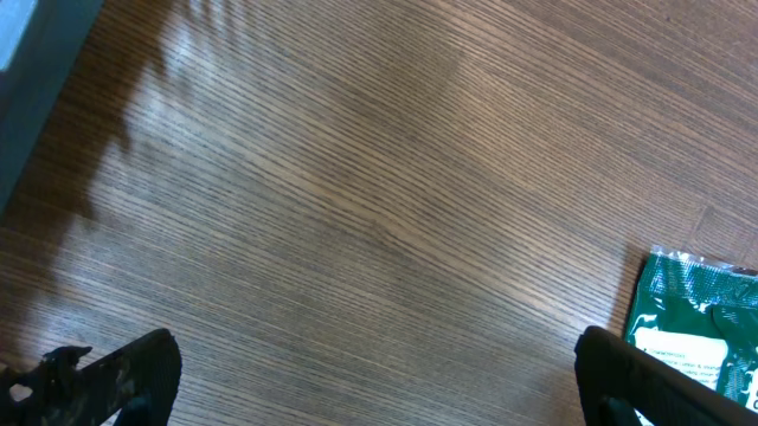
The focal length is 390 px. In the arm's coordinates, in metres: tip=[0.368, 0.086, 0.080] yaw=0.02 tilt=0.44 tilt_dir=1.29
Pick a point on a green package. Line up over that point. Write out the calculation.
Green package: pixel (693, 315)
Where the gripper would land: (351, 275)
Error right in the image ~ 0.194 m
Error up in the image ~ -0.027 m
Image right, in the arm's axes = (cos(yaw), sin(yaw)) = (cos(0.02), sin(0.02)) = (1.000, 0.020)
Image up, in the arm's axes = (-sin(yaw), cos(yaw)) = (-0.020, 1.000)
Move = error right * image right + error up * image up = 0.194 * (1.000, 0.020) + (-0.027) * (-0.020, 1.000) = (0.195, -0.023) m
Goal = tip + move = (0.368, 0.086) + (0.195, -0.023) = (0.563, 0.063) m
Distance to move = sqrt(0.195**2 + (-0.023)**2) = 0.196 m
Lined up before moving (within 0.02 m)? 0.196 >= 0.02, so no
